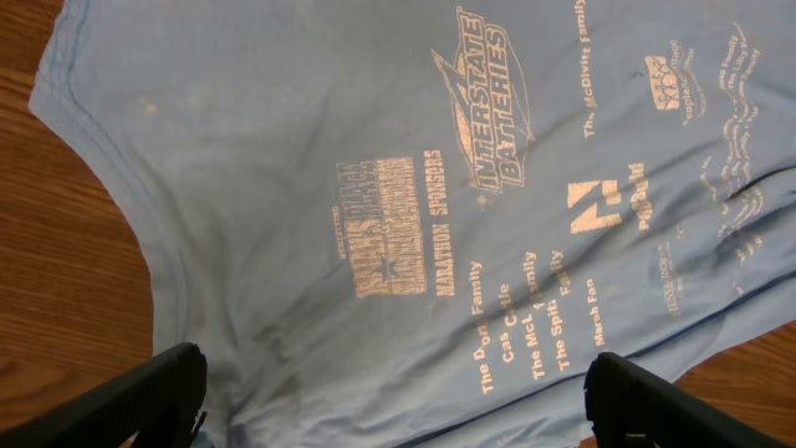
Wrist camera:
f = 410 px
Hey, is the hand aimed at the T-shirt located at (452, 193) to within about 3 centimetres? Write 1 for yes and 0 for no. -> 0
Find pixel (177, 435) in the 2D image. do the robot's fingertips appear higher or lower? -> higher
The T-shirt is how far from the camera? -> 26.8 centimetres
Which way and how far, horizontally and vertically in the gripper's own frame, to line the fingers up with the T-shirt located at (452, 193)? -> 3.5 centimetres right, 2.7 centimetres down
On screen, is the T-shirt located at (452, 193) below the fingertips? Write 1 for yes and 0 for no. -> 0
